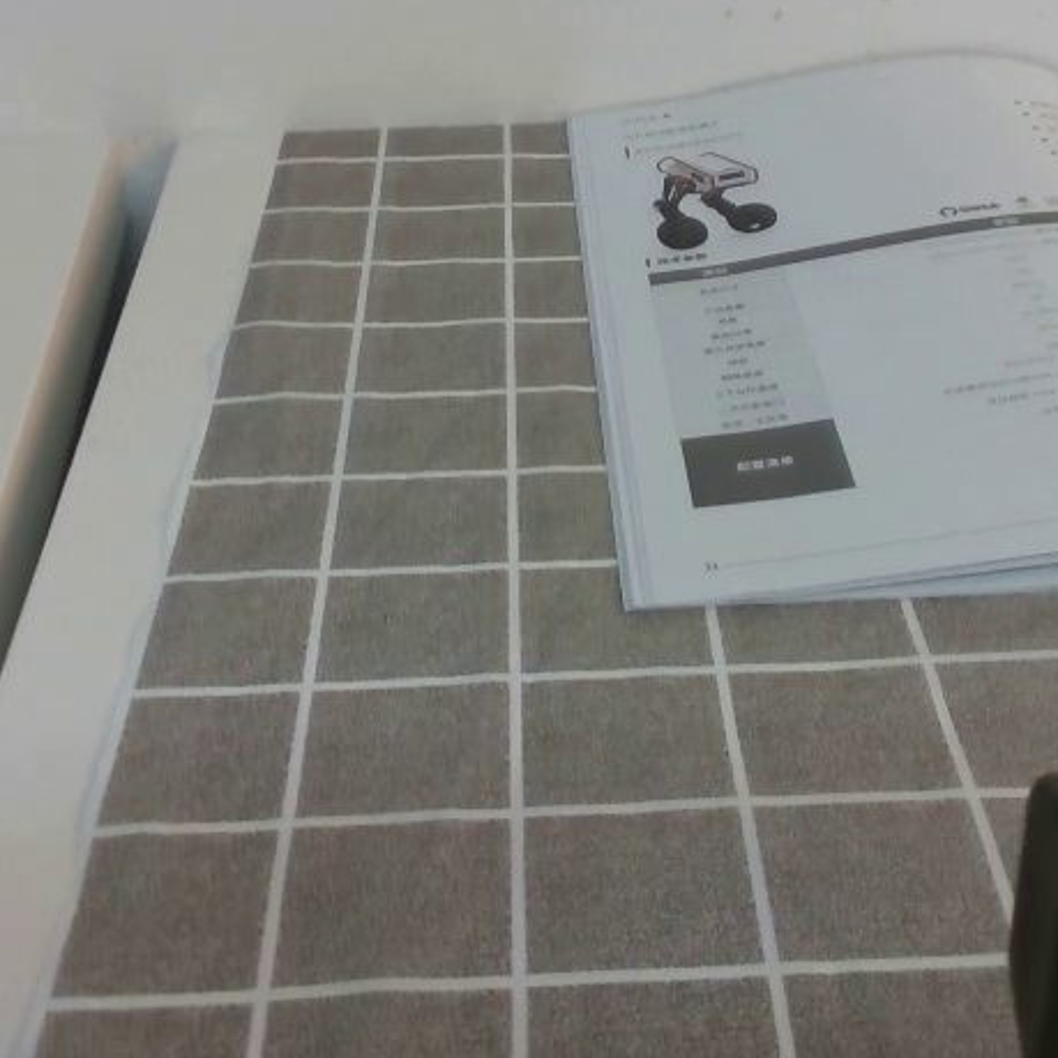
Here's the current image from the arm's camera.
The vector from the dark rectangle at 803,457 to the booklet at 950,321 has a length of 8.2 centimeters.
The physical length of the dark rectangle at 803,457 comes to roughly 4.4 centimeters.
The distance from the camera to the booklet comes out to 43.4 centimeters.
